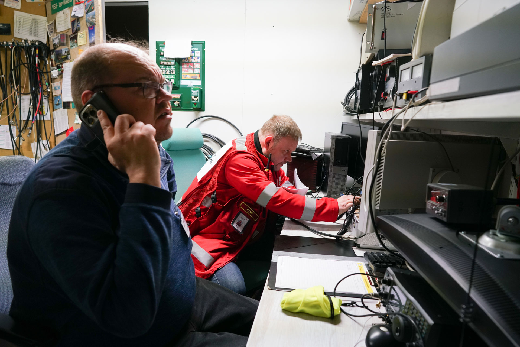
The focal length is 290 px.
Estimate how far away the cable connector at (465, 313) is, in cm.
46.9
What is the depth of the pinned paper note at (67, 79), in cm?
226.8
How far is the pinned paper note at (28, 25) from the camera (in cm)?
233.0
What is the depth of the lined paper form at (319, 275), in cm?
101.0
